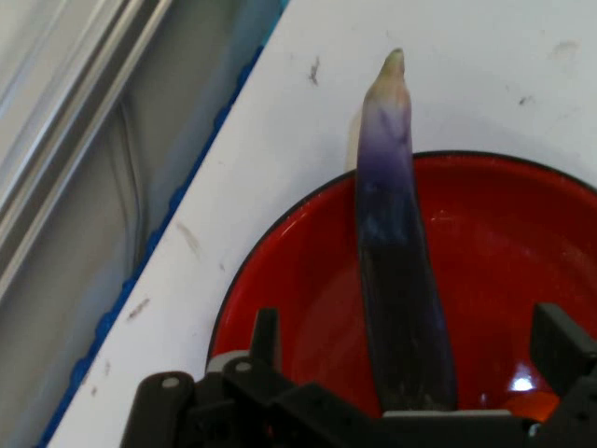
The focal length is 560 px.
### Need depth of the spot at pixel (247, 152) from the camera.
35.5 centimetres

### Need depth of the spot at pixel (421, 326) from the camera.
25.5 centimetres

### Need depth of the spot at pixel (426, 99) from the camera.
33.6 centimetres

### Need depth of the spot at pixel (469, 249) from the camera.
30.7 centimetres

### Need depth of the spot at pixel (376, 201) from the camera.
26.8 centimetres

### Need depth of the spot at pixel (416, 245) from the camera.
26.2 centimetres

